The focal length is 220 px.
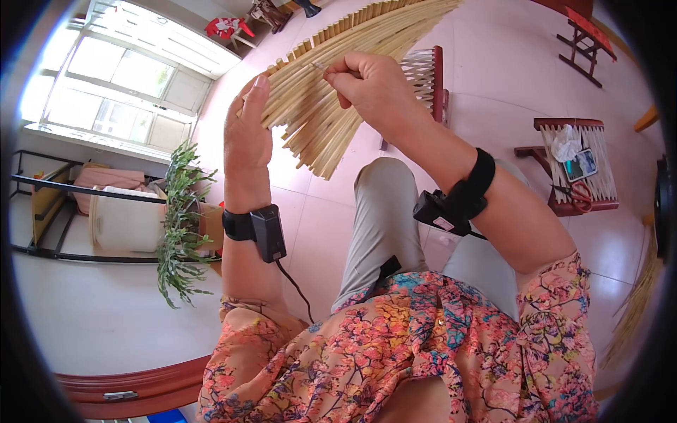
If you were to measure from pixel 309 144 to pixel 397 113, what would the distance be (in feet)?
0.743

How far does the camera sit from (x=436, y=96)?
513 millimetres

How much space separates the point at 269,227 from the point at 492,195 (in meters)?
0.221

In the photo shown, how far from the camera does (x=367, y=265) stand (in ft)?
1.360

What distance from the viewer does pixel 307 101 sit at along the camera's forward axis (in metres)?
0.265

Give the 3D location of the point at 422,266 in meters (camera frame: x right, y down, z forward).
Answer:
(0.179, 0.126, 0.435)

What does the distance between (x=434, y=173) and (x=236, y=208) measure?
0.715 ft

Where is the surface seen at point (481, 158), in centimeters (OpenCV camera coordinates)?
(12.5, -4.5, 15.9)

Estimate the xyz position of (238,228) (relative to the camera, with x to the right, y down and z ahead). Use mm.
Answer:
(-123, 23, 242)

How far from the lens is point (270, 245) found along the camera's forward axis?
23.6 cm

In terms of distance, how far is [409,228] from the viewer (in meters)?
0.421

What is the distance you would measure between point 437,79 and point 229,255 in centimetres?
67.8

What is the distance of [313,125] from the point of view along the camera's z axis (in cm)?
32.9

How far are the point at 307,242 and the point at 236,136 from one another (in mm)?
927

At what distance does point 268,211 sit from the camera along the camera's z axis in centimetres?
22.6

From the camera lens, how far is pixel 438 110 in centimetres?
51.5

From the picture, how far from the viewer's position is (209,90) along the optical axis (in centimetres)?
198.4
